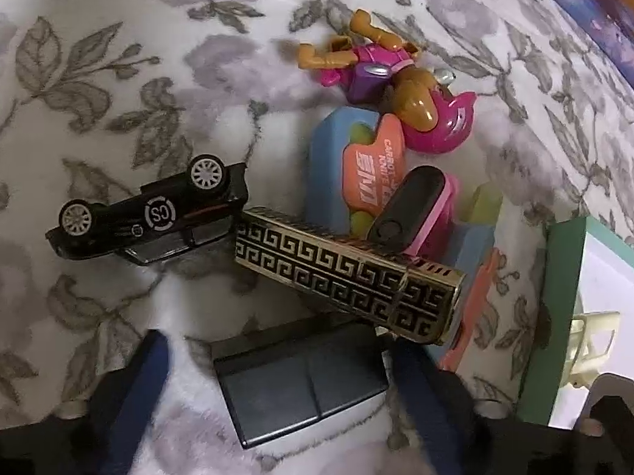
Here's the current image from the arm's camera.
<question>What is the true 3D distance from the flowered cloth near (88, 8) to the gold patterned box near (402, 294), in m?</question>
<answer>Approximately 0.195 metres.</answer>
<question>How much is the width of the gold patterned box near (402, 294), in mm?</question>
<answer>22 millimetres wide.</answer>
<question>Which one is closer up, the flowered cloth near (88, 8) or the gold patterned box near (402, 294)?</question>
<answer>Going with the gold patterned box.</answer>
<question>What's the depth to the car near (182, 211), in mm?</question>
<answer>Its depth is about 115 millimetres.</answer>
